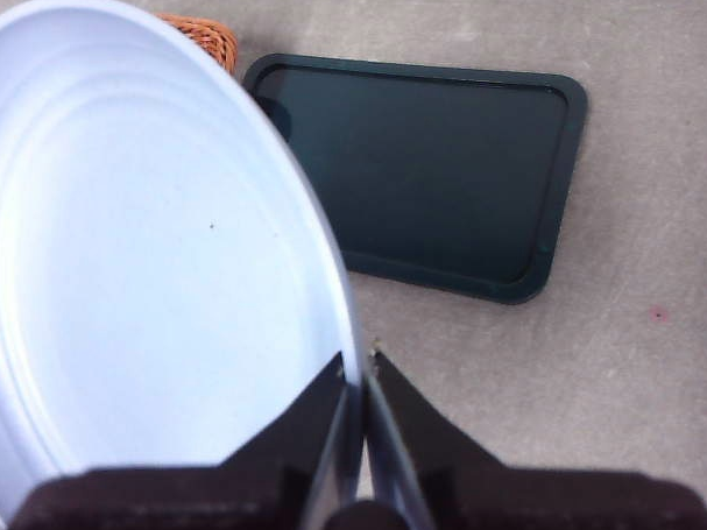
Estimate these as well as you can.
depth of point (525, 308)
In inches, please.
Roughly 13.2 inches from the viewpoint.
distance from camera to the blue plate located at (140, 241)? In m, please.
The blue plate located at (140, 241) sits about 0.175 meters away.
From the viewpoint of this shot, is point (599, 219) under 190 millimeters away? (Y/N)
N
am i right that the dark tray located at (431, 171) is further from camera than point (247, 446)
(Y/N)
Y
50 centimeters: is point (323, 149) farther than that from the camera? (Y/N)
N
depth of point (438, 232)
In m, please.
Looks like 0.363 meters.
